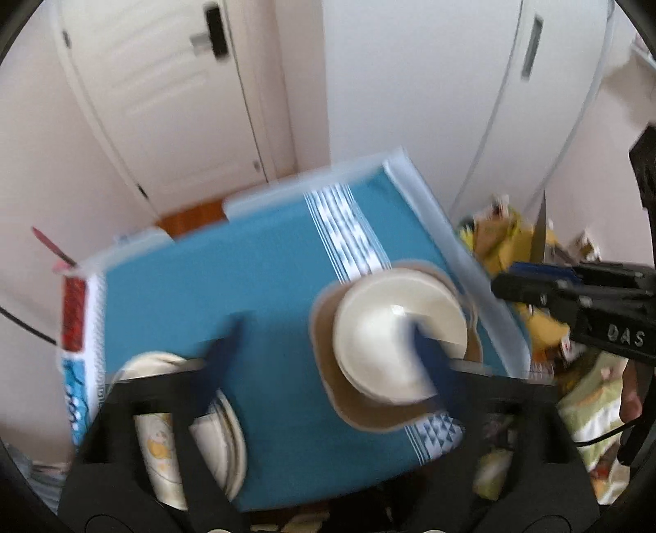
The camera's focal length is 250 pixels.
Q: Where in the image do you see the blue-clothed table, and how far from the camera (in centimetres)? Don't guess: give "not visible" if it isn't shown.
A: column 267, row 287, 27.8 centimetres
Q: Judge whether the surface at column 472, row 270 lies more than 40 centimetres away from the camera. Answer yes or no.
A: No
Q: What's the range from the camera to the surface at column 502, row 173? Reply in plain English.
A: Roughly 61.4 centimetres.
